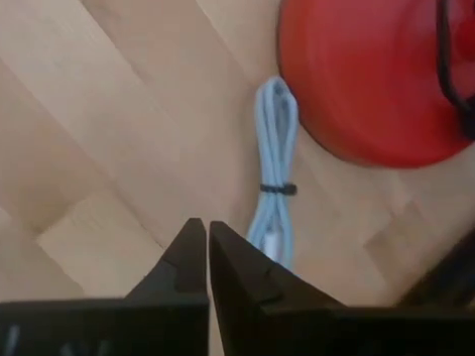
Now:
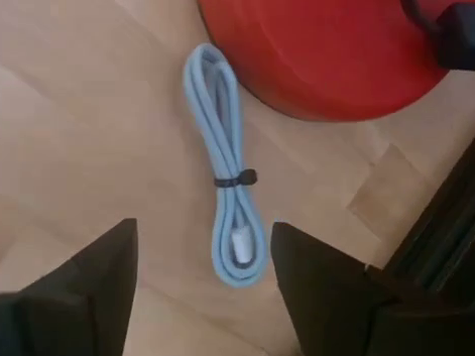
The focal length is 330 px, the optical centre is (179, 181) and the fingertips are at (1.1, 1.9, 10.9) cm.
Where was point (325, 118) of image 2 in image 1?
[360, 158]
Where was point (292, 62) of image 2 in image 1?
[345, 105]
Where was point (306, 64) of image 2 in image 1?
[355, 109]
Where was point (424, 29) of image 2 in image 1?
[455, 105]
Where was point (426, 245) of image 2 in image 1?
[427, 300]
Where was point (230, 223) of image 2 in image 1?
[266, 224]
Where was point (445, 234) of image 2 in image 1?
[447, 294]
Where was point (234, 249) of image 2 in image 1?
[264, 248]
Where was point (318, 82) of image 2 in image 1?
[362, 126]
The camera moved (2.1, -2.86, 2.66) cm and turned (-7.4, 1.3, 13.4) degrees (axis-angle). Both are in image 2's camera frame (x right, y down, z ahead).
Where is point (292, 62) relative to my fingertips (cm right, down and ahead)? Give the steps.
Match in image 1: (345, 105)
Lens distortion: small
Without the rotation = (345, 105) rotated by (7.4, -1.3, -13.4) degrees = (315, 22)
Disparity in y = 22 - 62 = -40 px
Pixels from centre = 22 - 181 = -159 px
Depth = (focal length * move down - pixels from centre * move ahead) / disparity = (330 * (-2.86) - (-159) * 2.66) / (-40) = (-943.8 - (-422.94)) / (-40) = -520.86 / (-40) = 13.0 cm
Right of the camera = (x - centre x) * depth / focal length = (292 - 179) * 13.0 / 330 = 4.5 cm
Down from the camera = (y - centre y) * depth / focal length = (62 - 181) * 13.0 / 330 = -4.7 cm
From the fingertips = (right, down, depth) - fingertips = (4.5, -4.7, 13.0) - (1.1, 1.9, 10.9) = (3.4, -6.6, 2.1) cm
Between the fingers? no
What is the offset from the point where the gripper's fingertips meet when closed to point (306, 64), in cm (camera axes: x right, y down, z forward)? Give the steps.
Match in image 1: (355, 109)
Lens distortion: small
Without the rotation = (355, 109) rotated by (7.4, -1.3, -13.4) degrees = (326, 24)
Disparity in y = 24 - 64 = -40 px
Pixels from centre = 24 - 181 = -157 px
Depth = (focal length * move down - pixels from centre * move ahead) / disparity = (330 * (-2.86) - (-157) * 2.66) / (-40) = (-943.8 - (-417.62)) / (-40) = -526.18 / (-40) = 13.2 cm
Right of the camera = (x - centre x) * depth / focal length = (306 - 179) * 13.2 / 330 = 5.1 cm
Down from the camera = (y - centre y) * depth / focal length = (64 - 181) * 13.2 / 330 = -4.7 cm
From the fingertips = (right, down, depth) - fingertips = (5.1, -4.7, 13.2) - (1.1, 1.9, 10.9) = (4.0, -6.6, 2.3) cm
Between the fingers? no
